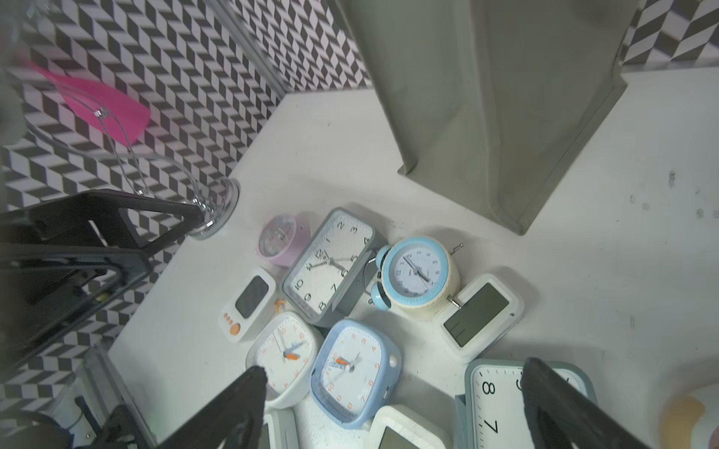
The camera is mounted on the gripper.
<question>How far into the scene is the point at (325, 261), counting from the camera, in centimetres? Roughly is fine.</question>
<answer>34</answer>
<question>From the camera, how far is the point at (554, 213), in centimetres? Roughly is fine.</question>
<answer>30</answer>
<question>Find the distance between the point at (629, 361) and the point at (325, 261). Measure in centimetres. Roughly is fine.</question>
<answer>32</answer>
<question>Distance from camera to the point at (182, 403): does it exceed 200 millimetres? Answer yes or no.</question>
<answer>yes</answer>
